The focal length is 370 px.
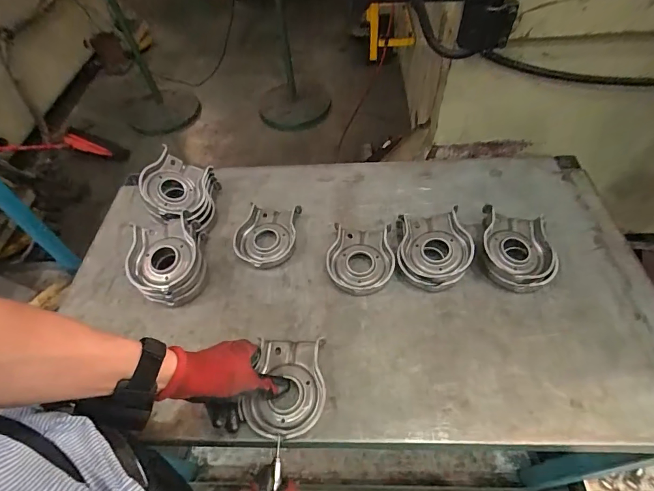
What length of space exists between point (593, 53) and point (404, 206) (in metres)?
0.39

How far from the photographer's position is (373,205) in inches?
26.76

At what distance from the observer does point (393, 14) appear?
1.72 meters

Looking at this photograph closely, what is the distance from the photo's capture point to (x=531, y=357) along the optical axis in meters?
0.49

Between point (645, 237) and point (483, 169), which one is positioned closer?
point (483, 169)

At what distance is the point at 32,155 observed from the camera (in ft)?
6.51

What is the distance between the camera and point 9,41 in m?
1.90

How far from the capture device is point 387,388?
1.567 ft

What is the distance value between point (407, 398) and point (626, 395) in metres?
0.27

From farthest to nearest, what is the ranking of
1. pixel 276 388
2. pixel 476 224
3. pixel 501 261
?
pixel 476 224
pixel 501 261
pixel 276 388

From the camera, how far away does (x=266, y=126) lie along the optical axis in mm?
2473

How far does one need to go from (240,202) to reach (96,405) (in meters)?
0.43

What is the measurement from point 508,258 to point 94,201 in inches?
82.12

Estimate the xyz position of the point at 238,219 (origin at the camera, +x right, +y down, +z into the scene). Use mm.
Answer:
(-160, -47, 670)

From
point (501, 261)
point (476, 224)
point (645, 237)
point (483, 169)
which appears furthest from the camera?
point (645, 237)

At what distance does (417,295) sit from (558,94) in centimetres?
47.2

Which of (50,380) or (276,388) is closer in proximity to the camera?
(50,380)

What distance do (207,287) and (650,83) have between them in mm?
840

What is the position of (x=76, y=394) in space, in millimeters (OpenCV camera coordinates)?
(-215, 128, 317)

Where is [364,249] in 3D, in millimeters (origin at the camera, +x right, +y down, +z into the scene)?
(60, 7, 599)

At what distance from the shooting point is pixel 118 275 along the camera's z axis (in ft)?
2.04

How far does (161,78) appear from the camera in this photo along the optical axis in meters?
2.37

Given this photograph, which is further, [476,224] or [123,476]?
[476,224]
